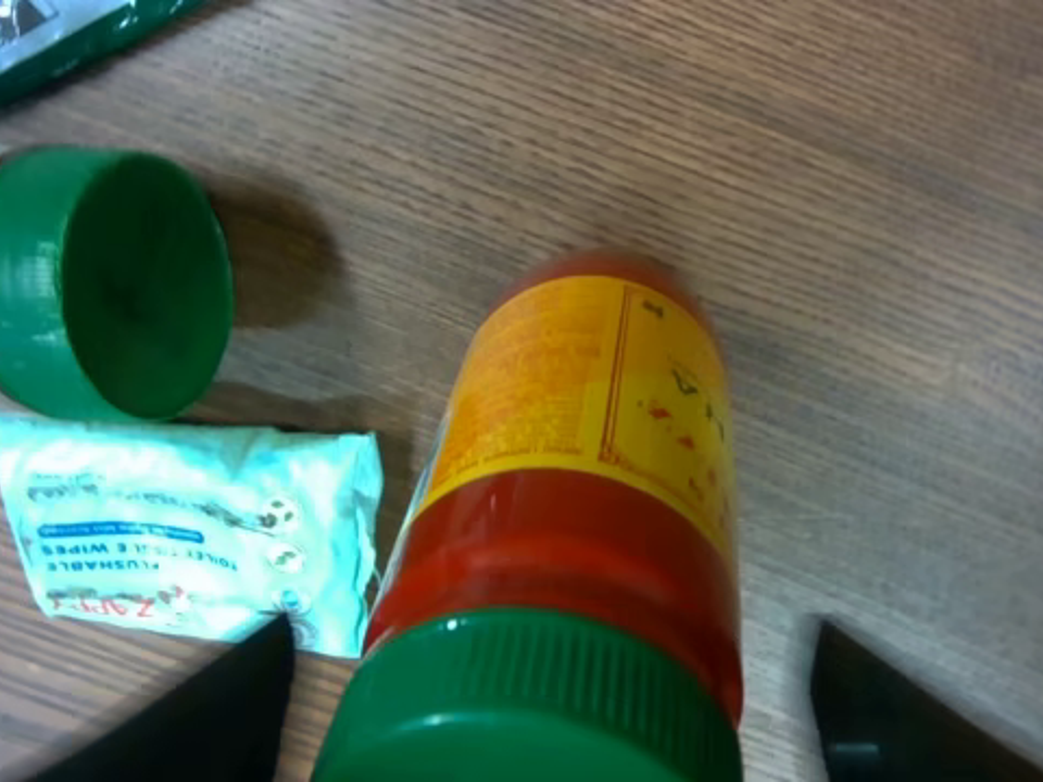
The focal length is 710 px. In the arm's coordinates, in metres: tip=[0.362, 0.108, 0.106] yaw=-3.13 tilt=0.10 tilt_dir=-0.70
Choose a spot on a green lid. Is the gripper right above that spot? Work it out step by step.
Green lid: at (511, 694)
Going straight down, the gripper lands at: (550, 647)
Error right in the image ~ -0.002 m
Error up in the image ~ 0.009 m (as if seen from straight overhead; perspective puts the point's pixel below the landing spot)
Image right, in the arm's axes = (cos(yaw), sin(yaw)) = (cos(-3.13), sin(-3.13)) = (-1.000, -0.012)
Image up, in the arm's axes = (-sin(yaw), cos(yaw)) = (0.012, -1.000)
Move = error right * image right + error up * image up = -0.002 * (-1.000, -0.012) + 0.009 * (0.012, -1.000) = (0.002, -0.009) m
New position = tip + move = (0.362, 0.108) + (0.002, -0.009) = (0.364, 0.099) m
Length of the move = sqrt(0.002**2 + (-0.009)**2) = 0.009 m
Lined up (within 0.02 m)? 0.009 < 0.02, so yes
